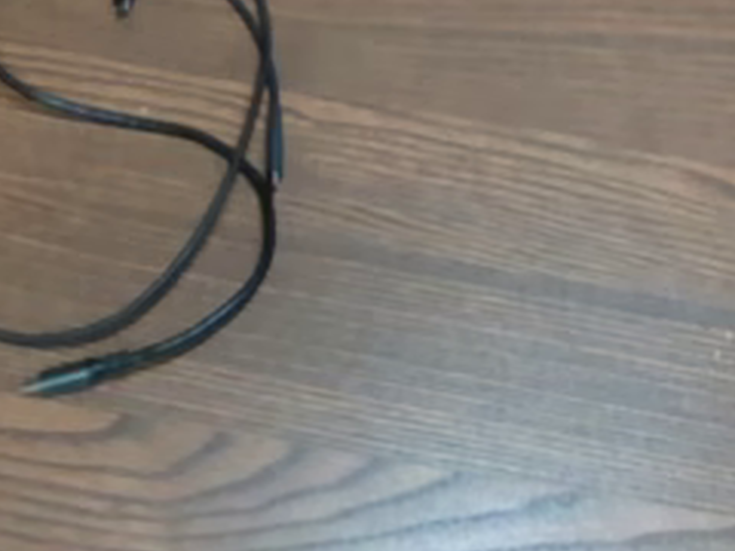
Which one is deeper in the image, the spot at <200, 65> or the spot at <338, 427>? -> The spot at <200, 65>
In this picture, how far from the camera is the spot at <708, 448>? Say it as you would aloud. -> Forty centimetres
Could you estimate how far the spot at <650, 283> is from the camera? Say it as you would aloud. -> Forty-three centimetres
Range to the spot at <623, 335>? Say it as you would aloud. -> Forty-two centimetres
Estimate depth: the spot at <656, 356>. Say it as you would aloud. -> Forty-two centimetres
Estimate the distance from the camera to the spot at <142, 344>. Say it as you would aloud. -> Forty centimetres
